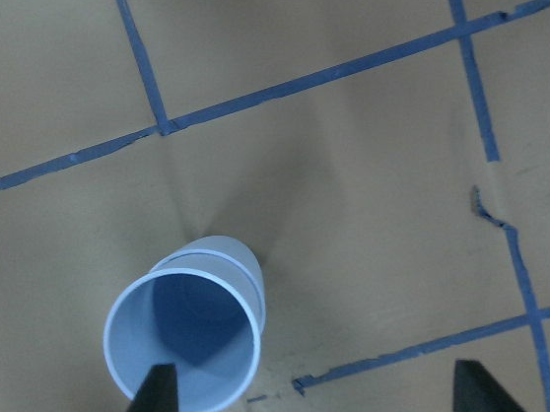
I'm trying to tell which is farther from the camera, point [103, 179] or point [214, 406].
point [103, 179]

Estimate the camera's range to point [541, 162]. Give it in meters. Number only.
0.353

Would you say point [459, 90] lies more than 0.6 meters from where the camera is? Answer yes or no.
no

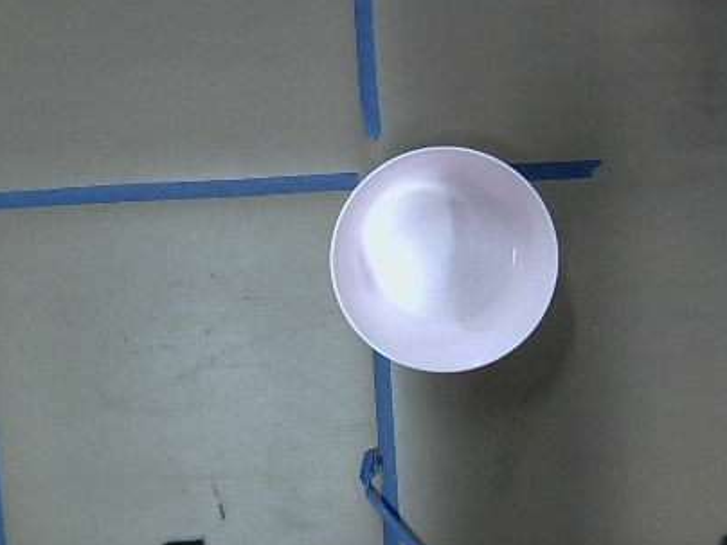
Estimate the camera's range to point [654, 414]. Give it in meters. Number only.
0.485

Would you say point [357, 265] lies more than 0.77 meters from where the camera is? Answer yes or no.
no

